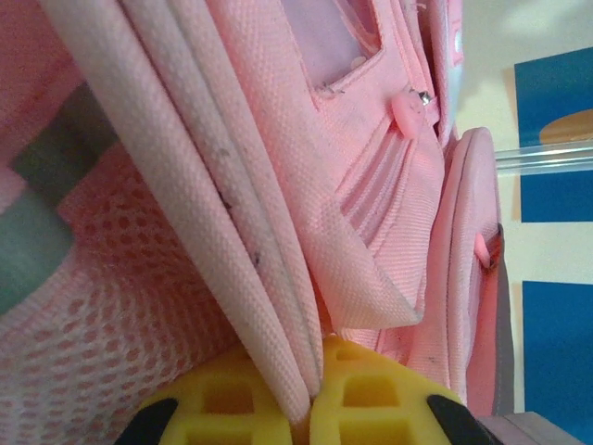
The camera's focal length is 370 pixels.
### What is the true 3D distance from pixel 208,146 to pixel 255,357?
roughly 35 mm

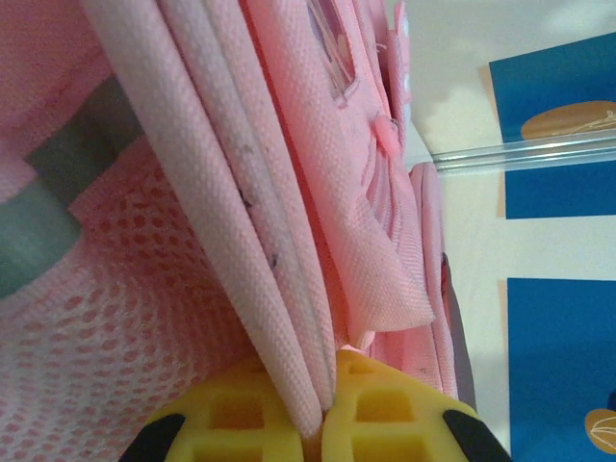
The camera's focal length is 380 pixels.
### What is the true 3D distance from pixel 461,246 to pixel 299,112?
roughly 732 mm

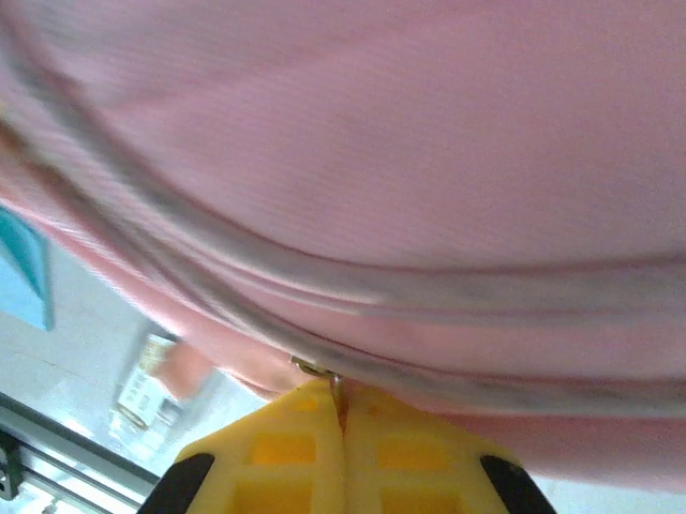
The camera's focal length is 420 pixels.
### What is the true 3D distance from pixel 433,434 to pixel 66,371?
roughly 273 mm

